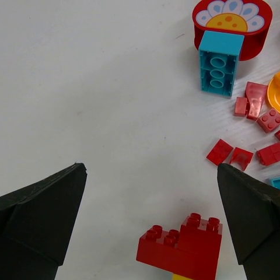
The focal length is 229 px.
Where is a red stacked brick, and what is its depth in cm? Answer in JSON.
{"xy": [180, 248], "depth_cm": 17.5}
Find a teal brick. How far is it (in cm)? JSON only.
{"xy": [220, 63], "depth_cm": 19.1}
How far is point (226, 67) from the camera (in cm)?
19.4
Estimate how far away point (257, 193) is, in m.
0.091
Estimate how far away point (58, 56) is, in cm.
29.8
